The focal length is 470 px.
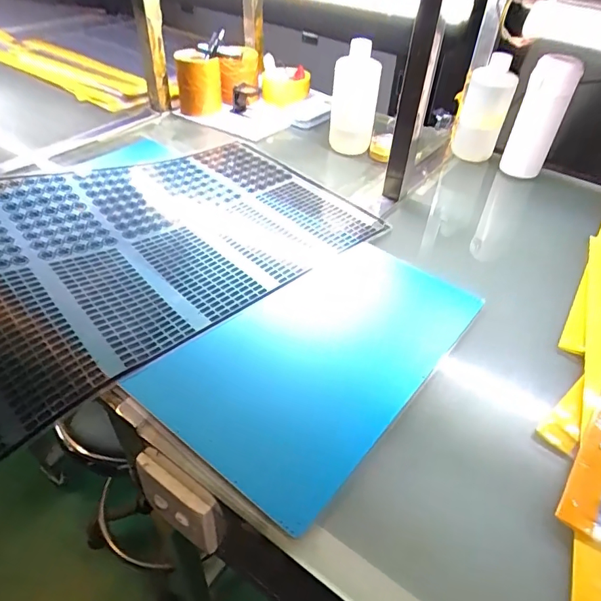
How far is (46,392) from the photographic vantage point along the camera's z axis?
1.402ft

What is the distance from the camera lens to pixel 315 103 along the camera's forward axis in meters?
0.96

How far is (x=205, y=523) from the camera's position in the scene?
40.1cm

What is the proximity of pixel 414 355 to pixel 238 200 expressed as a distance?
33.4 cm

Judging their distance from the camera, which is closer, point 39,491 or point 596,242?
point 596,242

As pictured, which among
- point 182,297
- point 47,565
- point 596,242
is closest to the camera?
point 182,297

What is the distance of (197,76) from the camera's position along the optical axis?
88.6 cm

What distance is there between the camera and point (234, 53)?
3.088 feet

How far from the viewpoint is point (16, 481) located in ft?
3.64

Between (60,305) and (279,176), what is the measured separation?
403 mm

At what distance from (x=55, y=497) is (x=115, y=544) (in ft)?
0.81

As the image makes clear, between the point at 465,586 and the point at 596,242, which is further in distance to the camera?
the point at 596,242

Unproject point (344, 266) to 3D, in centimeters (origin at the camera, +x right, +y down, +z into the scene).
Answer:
(6.0, -4.7, 64.6)

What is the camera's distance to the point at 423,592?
1.070ft

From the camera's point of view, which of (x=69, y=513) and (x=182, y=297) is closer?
(x=182, y=297)

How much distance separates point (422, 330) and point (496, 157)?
38.7 centimetres

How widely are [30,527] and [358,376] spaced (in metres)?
0.88

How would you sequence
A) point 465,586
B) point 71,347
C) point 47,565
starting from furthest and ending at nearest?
point 47,565 → point 71,347 → point 465,586

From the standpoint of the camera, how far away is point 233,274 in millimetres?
551

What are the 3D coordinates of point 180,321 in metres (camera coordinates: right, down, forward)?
(-0.127, 0.022, 0.499)

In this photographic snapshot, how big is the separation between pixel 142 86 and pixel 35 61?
351mm

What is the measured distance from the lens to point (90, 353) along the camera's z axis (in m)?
0.45

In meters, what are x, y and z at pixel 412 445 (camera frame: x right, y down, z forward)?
(0.097, 0.126, 0.409)
